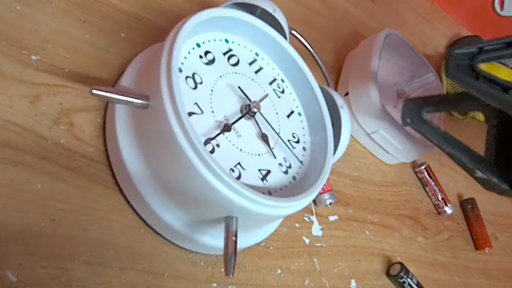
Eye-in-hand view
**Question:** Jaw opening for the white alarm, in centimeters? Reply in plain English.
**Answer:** Edge to edge, the white alarm spans 12.0 cm.

